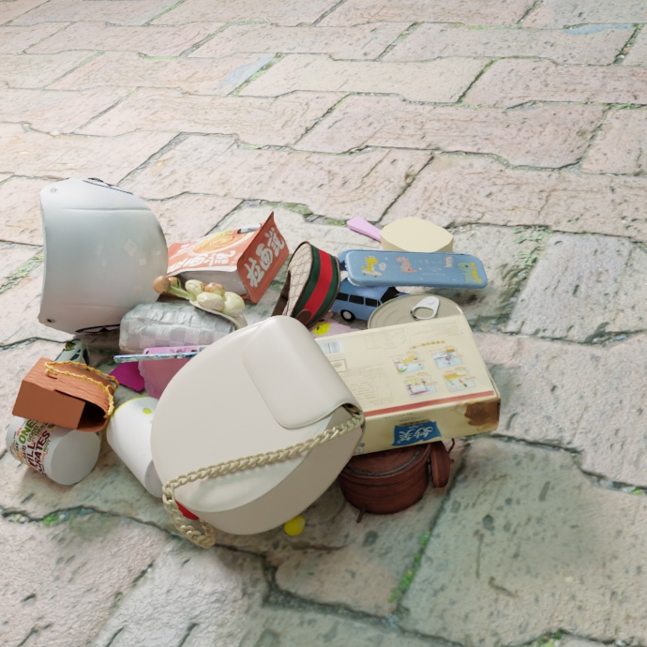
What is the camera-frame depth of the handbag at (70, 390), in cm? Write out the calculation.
Opposite edges: (21, 383), (114, 406)
Actual size across the view ≈ 12.2 cm
Apparent size = √((114 - 21)² + (406 - 383)²) = 96 px
Focal length ≈ 860 px
Distance = focal length · actual size / apparent size = 860 · 12.2 / 96 = 109.3 cm
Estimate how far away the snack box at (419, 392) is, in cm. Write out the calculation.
Opposite edges: (315, 337), (497, 426)
Actual size across the view ≈ 23.1 cm
Apparent size = √((497 - 315)² + (426 - 337)²) = 203 px
Distance = focal length · actual size / apparent size = 860 · 23.1 / 203 = 97.9 cm
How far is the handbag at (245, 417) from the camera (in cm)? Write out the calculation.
Opposite edges: (164, 508), (346, 385)
Actual size across the view ≈ 22.6 cm
Apparent size = √((346 - 164)² + (508 - 385)²) = 220 px
Distance = focal length · actual size / apparent size = 860 · 22.6 / 220 = 88.3 cm
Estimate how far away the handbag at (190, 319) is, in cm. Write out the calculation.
Opposite edges: (123, 317), (245, 308)
Actual size across the view ≈ 16.9 cm
Apparent size = √((245 - 123)² + (317 - 308)²) = 122 px
Distance = focal length · actual size / apparent size = 860 · 16.9 / 122 = 119.1 cm
